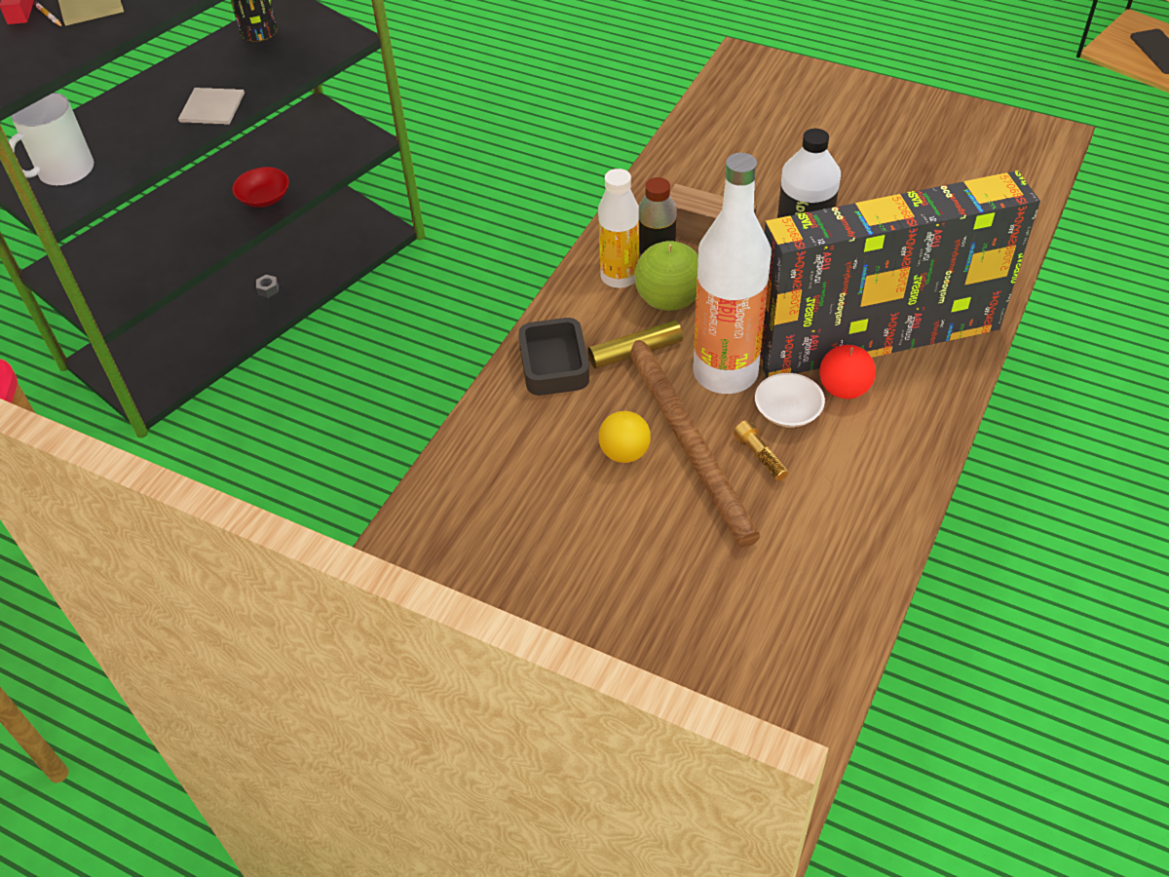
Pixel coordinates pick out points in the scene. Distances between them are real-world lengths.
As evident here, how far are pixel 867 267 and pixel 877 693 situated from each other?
2.546 ft

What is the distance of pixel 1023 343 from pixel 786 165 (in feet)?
3.260

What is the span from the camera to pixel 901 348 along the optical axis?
1464 mm

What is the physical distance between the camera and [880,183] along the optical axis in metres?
1.661

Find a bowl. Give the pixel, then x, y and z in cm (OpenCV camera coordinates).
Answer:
(789, 400), at (23.3, -4.4, 142.2)

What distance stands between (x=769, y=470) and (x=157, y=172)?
116.1cm

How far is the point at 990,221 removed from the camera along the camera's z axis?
1.337 meters

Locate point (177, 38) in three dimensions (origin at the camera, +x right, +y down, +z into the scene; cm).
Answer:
(-98.5, -96.9, 303.0)

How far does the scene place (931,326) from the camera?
4.751 ft

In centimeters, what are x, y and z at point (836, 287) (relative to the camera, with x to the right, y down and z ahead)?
(27.3, -16.3, 135.6)

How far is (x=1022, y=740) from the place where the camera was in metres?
1.806

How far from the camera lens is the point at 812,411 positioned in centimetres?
140.3

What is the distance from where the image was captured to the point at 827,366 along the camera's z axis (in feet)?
4.584

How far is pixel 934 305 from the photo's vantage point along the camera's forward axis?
142.0 cm

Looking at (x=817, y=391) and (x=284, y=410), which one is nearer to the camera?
(x=817, y=391)

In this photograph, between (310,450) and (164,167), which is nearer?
(164,167)

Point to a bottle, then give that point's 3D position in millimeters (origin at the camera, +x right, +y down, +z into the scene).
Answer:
(732, 286), at (154, -158, 1306)

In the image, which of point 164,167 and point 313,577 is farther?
point 164,167

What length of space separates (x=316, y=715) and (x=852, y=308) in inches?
31.41
